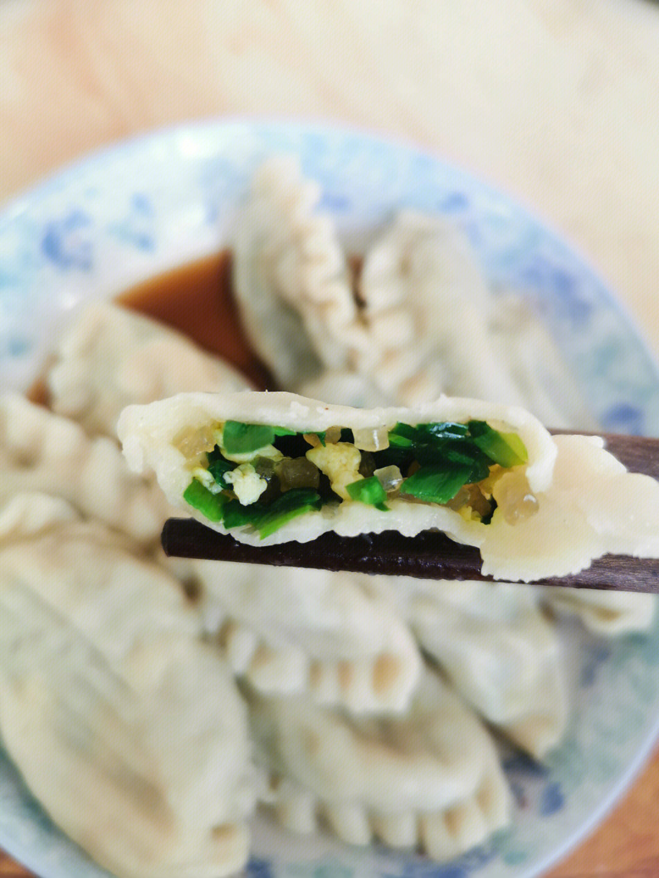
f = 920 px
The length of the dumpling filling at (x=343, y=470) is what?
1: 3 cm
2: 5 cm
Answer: 2
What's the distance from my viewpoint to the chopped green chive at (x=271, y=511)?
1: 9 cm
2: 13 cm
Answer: 2
